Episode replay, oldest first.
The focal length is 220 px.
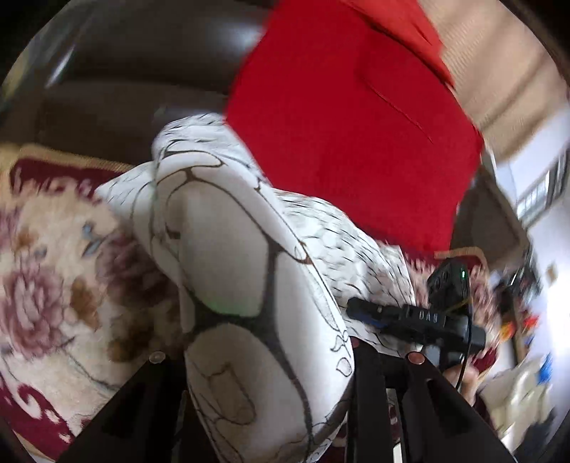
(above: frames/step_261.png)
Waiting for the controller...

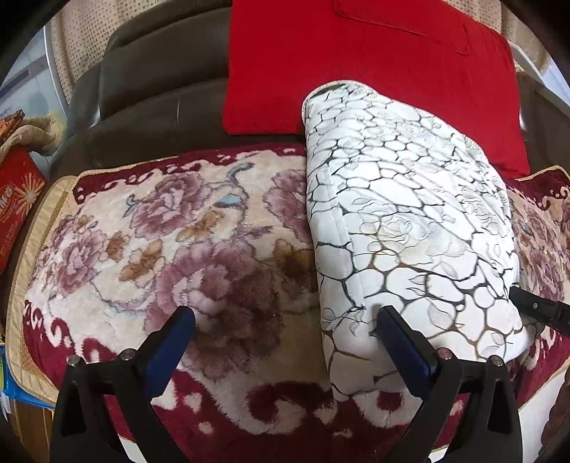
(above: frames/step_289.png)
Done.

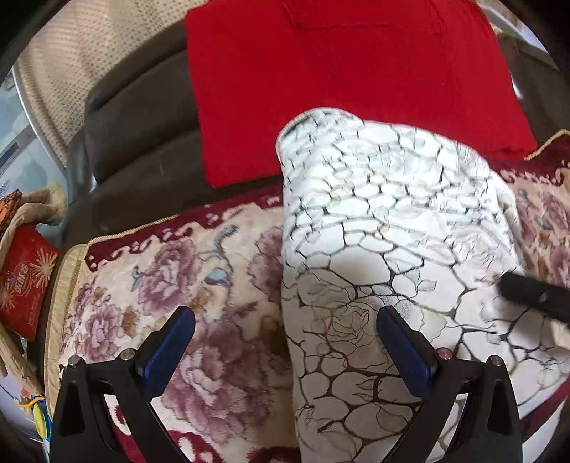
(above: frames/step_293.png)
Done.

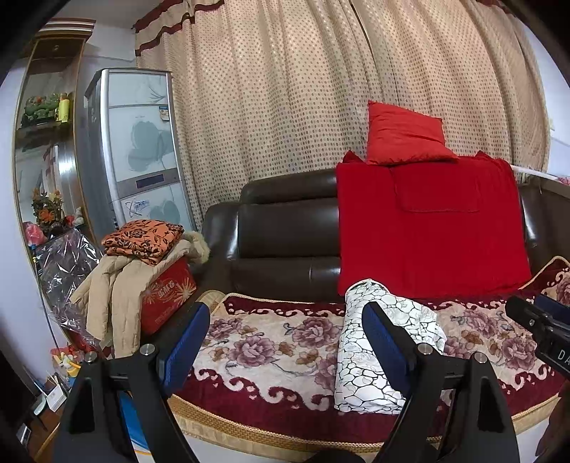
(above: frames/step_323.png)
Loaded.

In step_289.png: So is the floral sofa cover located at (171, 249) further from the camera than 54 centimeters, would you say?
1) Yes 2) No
2

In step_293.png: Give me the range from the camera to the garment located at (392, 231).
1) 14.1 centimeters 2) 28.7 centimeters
1

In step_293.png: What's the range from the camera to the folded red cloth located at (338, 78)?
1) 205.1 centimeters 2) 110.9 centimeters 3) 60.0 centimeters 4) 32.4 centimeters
4

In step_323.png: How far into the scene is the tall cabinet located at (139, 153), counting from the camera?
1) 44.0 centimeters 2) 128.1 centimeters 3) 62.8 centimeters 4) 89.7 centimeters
4

